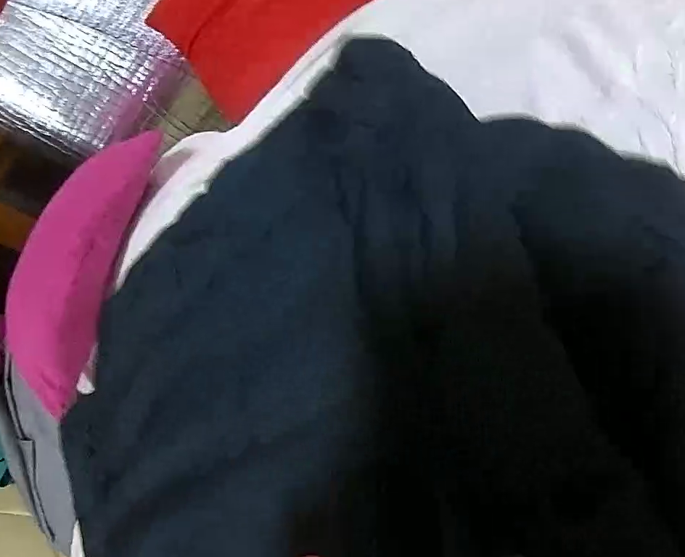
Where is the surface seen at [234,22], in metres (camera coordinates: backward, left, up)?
(-0.625, 0.183, 0.417)

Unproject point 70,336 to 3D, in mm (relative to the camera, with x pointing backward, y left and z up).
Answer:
(-514, 364, -58)

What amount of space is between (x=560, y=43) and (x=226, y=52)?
578mm

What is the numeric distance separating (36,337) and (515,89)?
0.592m

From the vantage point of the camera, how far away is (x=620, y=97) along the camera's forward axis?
0.545 feet

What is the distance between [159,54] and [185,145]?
1.186 feet

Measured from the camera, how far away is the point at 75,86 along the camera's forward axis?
2.576 feet

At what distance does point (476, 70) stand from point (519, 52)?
0.032 meters

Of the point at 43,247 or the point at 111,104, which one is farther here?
the point at 111,104

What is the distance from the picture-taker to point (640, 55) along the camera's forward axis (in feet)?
0.533

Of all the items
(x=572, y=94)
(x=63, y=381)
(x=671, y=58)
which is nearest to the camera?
(x=671, y=58)

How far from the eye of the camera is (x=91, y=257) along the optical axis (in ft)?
1.684

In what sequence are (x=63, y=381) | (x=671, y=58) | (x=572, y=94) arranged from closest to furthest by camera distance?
(x=671, y=58), (x=572, y=94), (x=63, y=381)

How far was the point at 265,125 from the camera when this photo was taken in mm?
496

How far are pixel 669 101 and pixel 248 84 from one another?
0.592m

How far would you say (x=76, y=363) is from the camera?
53.1cm

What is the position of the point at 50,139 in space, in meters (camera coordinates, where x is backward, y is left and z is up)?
(-0.850, 0.684, 0.355)

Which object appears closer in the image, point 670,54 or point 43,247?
point 670,54

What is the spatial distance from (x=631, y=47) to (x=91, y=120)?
1.015m

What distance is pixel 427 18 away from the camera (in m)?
0.344

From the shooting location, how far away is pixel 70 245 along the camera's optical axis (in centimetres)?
49.8

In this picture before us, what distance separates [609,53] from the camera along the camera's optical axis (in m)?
0.179
